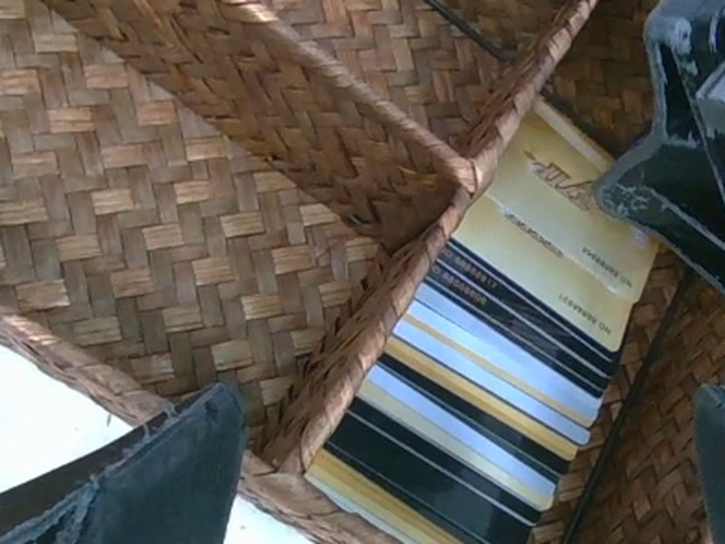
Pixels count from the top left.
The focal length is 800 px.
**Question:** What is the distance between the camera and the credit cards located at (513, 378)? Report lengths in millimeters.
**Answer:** 268 mm.

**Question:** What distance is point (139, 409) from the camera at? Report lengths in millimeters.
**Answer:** 181 mm.

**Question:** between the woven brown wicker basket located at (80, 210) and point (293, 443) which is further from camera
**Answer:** The woven brown wicker basket located at (80, 210).

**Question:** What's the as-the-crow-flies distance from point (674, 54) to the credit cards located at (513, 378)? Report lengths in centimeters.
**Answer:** 13.6 cm.

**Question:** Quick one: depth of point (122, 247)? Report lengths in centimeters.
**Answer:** 25.9 cm.

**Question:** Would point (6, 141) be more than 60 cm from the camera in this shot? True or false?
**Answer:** False.

